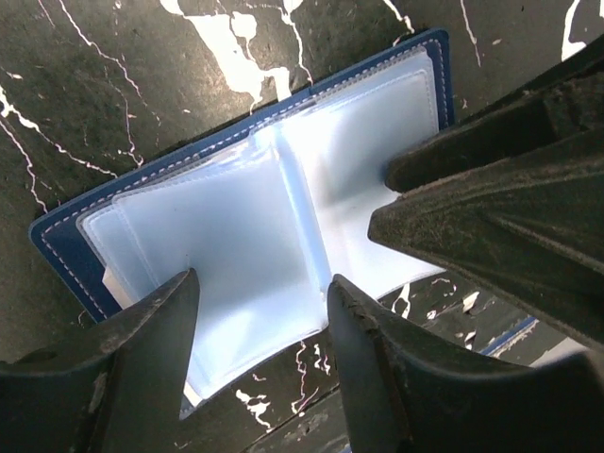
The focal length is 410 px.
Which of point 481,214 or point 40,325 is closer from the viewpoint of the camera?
point 481,214

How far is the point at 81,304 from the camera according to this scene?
0.137 meters

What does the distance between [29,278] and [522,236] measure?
0.482ft

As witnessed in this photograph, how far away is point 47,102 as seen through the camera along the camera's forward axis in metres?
0.106

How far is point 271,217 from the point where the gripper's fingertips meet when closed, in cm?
2.3

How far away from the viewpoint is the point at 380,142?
157 millimetres

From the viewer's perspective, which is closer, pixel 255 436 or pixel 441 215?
pixel 441 215

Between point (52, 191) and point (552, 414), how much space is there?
12.9 centimetres

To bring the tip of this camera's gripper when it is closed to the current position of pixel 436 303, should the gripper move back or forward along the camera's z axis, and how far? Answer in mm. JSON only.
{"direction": "forward", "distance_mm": 88}

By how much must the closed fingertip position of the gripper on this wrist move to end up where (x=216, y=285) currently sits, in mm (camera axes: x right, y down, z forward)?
(-17, 3, 4)

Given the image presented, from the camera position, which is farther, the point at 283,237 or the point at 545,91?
the point at 283,237

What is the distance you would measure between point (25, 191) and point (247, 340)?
101 millimetres

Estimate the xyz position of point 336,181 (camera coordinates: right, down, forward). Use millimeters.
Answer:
(13, -17, 156)

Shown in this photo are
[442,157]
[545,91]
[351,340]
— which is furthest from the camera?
[442,157]

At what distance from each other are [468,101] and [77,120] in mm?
151

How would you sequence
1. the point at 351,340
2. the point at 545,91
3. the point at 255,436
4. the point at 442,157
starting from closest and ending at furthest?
1. the point at 351,340
2. the point at 545,91
3. the point at 442,157
4. the point at 255,436

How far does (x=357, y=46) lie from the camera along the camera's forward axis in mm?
143

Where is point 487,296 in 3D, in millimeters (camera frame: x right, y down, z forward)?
(114, 43, 261)

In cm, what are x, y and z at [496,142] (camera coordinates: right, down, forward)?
(6.3, -2.7, 13.8)

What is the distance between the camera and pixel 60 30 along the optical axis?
10.1 cm

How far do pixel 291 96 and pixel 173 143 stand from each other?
4.3 centimetres

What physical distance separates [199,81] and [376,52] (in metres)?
0.065

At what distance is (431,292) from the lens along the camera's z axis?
0.229 metres

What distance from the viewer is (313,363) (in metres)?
0.211

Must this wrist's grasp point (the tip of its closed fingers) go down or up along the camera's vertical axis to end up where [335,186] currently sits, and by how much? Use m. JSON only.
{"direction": "up", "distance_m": 0.034}

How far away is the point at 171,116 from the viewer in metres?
0.124

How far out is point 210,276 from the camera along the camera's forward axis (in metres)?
0.150
